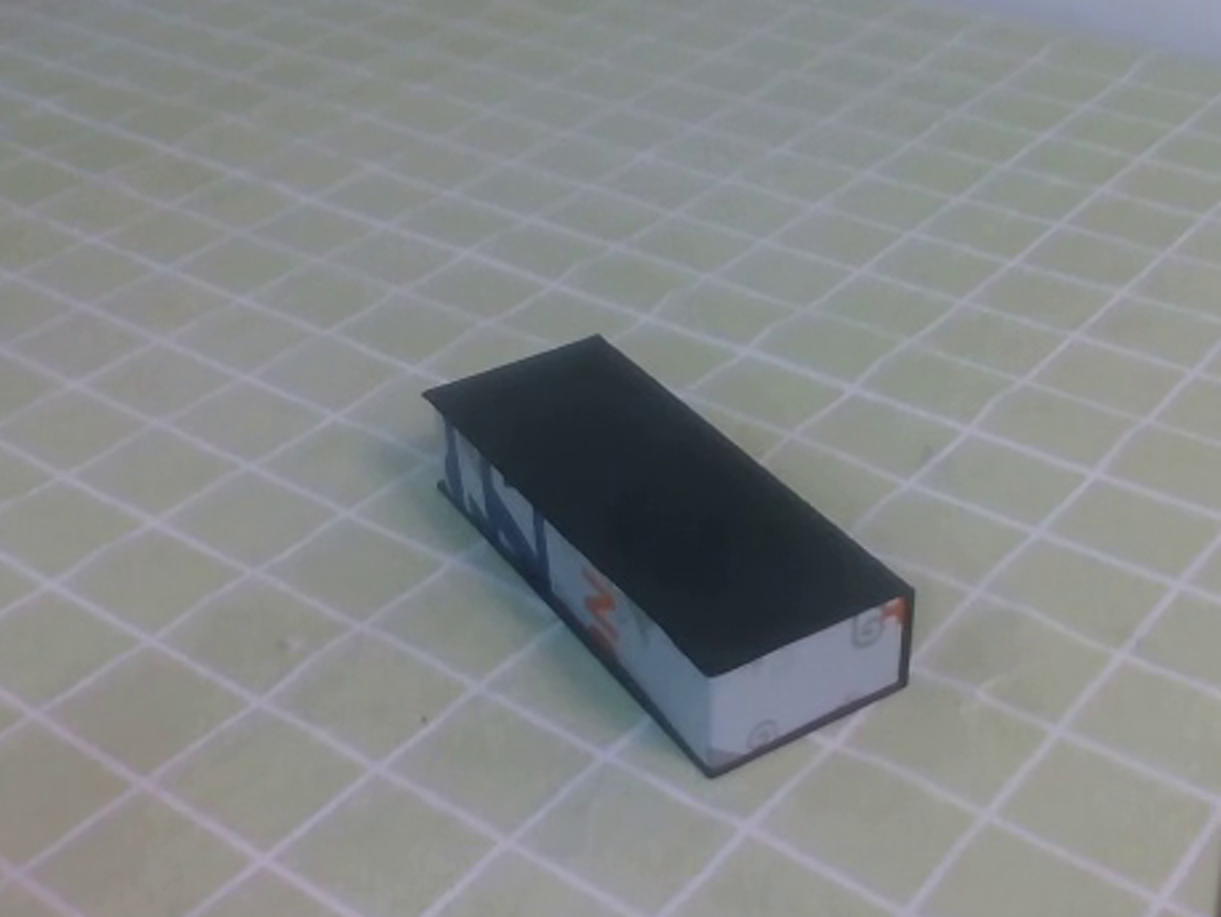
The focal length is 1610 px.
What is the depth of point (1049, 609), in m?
0.48
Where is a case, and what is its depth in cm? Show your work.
Location: (665, 539)
Opposite edges: (571, 628), (751, 457)
Apparent size = √((751 − 571)² + (628 − 457)²) = 248 px
Actual size ≈ 7.4 cm
Depth = focal length × actual size / apparent size = 1610 × 7.4 / 248 = 48.0 cm
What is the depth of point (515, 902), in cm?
39.3
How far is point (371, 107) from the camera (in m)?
0.78
